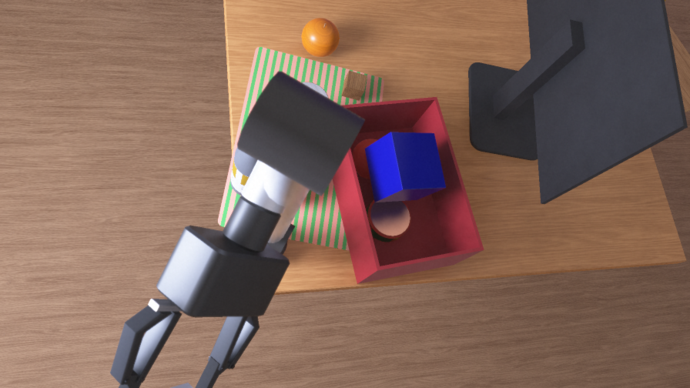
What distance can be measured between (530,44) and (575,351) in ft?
4.352

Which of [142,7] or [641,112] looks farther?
[142,7]

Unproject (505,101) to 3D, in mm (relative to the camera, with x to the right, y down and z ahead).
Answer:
(337, -195, 1133)

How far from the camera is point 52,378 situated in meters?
1.542

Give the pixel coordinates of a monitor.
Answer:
(581, 91)

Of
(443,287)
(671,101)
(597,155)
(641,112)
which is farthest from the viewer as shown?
(443,287)

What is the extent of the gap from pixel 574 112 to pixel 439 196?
0.283m

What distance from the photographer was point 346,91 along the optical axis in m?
1.090

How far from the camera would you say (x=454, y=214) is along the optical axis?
3.285ft

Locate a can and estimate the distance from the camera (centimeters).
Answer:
(388, 220), 99.7 centimeters

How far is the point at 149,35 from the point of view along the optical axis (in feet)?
6.494

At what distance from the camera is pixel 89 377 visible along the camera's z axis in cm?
156.6

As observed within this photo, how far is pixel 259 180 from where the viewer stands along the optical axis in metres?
0.464

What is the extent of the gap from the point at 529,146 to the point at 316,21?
1.721ft

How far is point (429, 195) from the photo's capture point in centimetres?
107.6

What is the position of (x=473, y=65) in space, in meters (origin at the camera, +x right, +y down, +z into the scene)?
(0.287, -0.287, 1.208)

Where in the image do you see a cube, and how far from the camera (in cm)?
(353,85), 107.6 cm

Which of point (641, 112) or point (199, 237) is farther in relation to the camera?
point (641, 112)

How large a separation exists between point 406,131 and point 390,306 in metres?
0.914

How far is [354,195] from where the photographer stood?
0.927 meters

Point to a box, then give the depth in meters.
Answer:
[404,166], 0.901 meters
